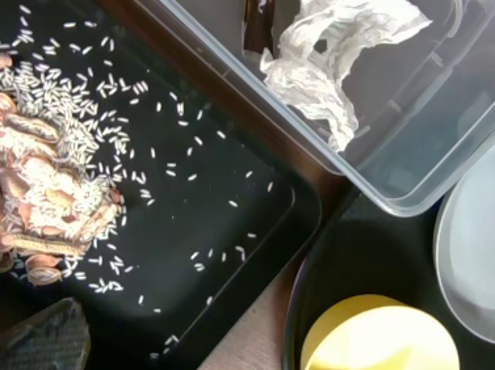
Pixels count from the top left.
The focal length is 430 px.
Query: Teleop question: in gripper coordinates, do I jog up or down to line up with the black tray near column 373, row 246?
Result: For pointing at the black tray near column 373, row 246, the required vertical shift in the end effector's frame is down.
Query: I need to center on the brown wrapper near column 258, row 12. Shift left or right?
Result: Left, that's it.
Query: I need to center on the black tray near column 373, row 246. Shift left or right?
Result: Right, that's it.
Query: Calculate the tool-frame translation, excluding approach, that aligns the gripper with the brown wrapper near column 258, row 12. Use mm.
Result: It's 24 millimetres to the left and 45 millimetres up.
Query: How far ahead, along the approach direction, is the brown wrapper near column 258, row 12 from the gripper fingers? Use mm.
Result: I'd say 196 millimetres.
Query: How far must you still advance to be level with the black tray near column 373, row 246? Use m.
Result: Still 0.203 metres.
